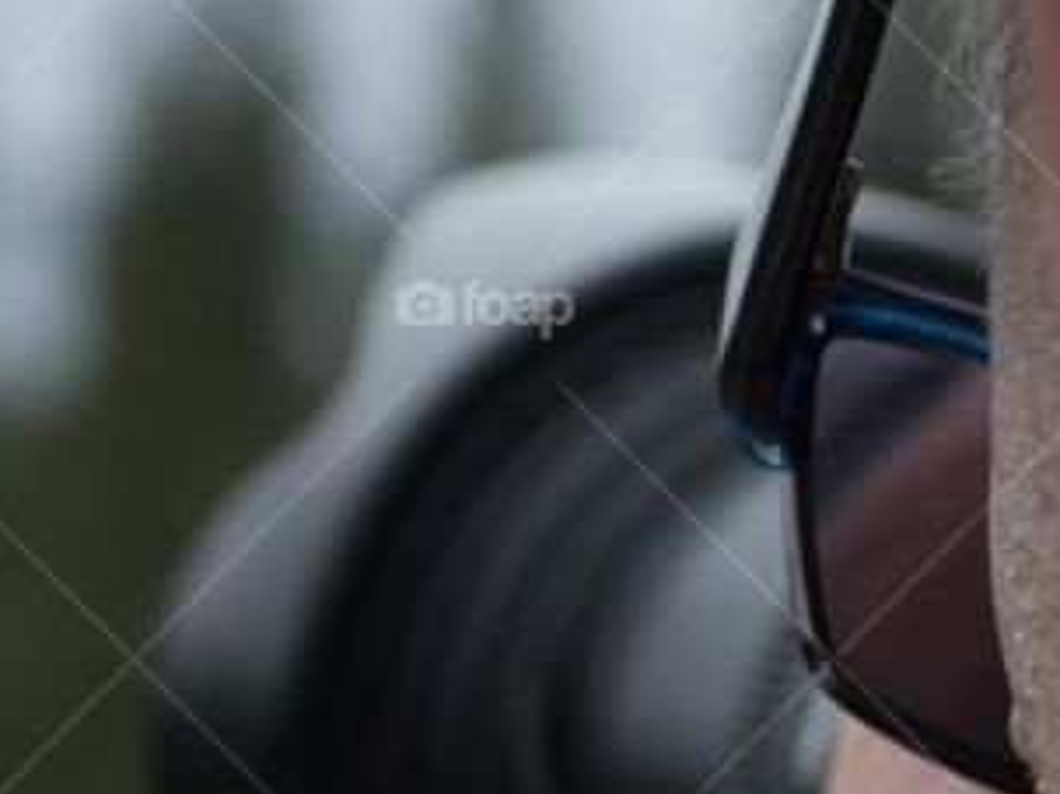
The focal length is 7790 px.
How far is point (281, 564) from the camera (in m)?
0.527
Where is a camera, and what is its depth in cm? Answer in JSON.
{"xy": [512, 631], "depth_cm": 52.4}
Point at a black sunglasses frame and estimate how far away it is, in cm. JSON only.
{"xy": [827, 197], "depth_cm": 41.5}
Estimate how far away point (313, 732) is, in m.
0.527
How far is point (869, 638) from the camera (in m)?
0.413
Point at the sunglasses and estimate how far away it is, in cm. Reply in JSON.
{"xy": [879, 351], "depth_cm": 42.0}
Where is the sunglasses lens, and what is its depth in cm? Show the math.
Pixel: (904, 536)
Endpoints: (869, 337), (953, 753)
Size in the image = sqrt((953 - 869)^2 + (753 - 337)^2) = 424 px
Actual size ≈ 2.3 cm
Depth = focal length * actual size / size in the image = 7790 * 2.3 / 424 = 42.3 cm
